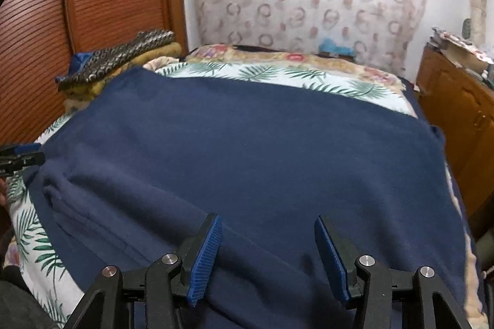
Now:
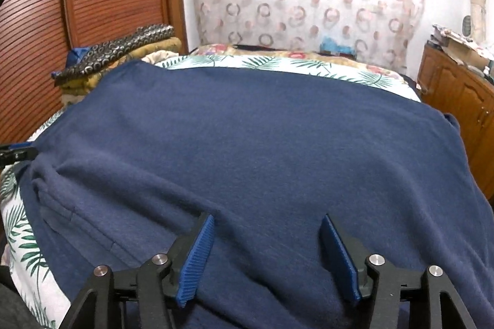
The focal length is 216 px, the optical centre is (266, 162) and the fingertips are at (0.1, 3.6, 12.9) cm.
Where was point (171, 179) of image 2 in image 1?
[173, 190]
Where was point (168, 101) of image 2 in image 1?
[169, 112]
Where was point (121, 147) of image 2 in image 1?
[127, 157]
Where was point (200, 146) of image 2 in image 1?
[200, 158]
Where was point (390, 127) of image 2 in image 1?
[375, 141]
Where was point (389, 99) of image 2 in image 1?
[375, 112]
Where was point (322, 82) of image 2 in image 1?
[313, 96]
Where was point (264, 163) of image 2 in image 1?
[258, 178]
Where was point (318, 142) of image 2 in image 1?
[305, 159]
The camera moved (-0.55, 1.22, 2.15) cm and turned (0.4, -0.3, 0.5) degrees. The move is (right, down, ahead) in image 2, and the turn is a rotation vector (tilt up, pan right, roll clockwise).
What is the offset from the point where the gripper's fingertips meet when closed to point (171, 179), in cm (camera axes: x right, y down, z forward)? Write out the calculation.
Match in image 1: (173, 190)
Lens distortion: too large to triangulate
Depth ≈ 14.2 cm
Right of the camera ≈ -6.8 cm
Down from the camera ≈ 1.2 cm
Offset = (right, down, depth) − fingertips = (-6.8, 1.2, 14.2) − (0.1, 3.6, 12.9) = (-6.9, -2.4, 1.3) cm
Between the fingers? no
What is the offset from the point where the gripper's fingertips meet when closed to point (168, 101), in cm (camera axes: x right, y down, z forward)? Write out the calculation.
Match in image 1: (169, 112)
Lens distortion: too large to triangulate
Depth ≈ 22.9 cm
Right of the camera ≈ -11.7 cm
Down from the camera ≈ -7.3 cm
Offset = (right, down, depth) − fingertips = (-11.7, -7.3, 22.9) − (0.1, 3.6, 12.9) = (-11.8, -10.9, 10.0) cm
Between the fingers? no
